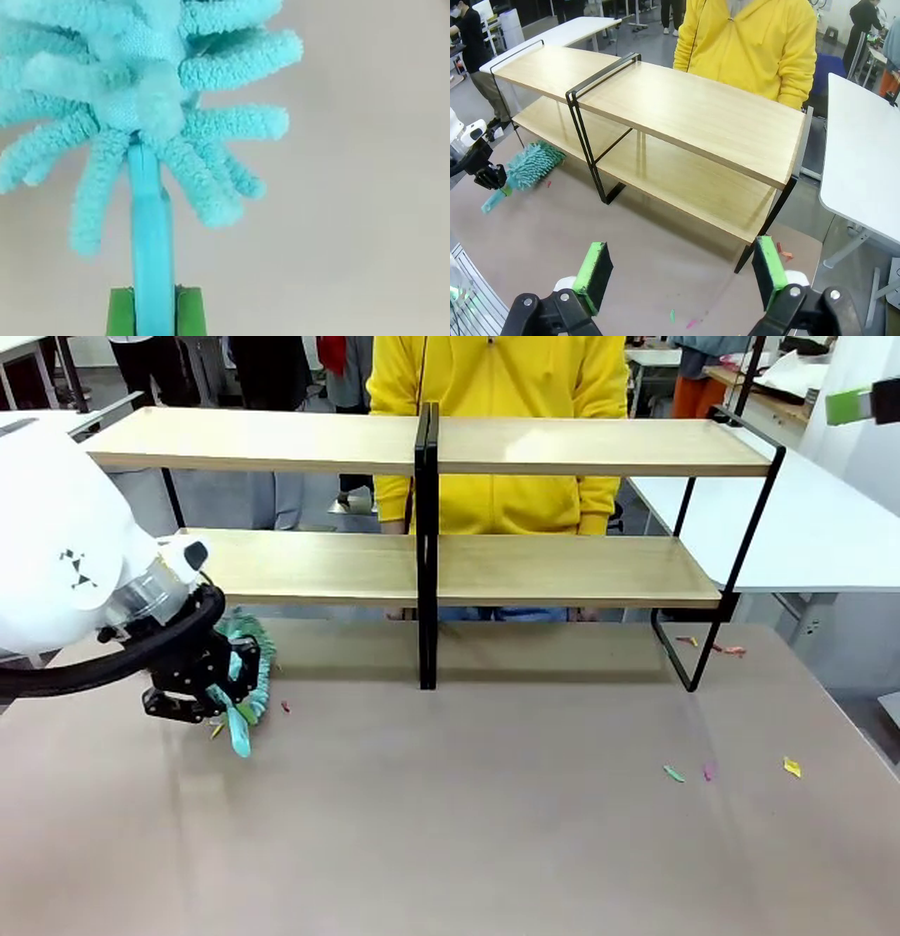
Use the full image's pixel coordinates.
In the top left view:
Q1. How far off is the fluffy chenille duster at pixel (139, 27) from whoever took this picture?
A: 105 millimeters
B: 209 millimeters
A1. A: 105 millimeters

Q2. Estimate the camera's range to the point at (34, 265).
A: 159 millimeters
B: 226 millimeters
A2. B: 226 millimeters

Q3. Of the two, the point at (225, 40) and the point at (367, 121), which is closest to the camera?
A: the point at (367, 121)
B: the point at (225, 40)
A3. B: the point at (225, 40)

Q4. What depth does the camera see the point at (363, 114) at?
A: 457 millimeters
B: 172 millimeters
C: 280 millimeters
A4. C: 280 millimeters

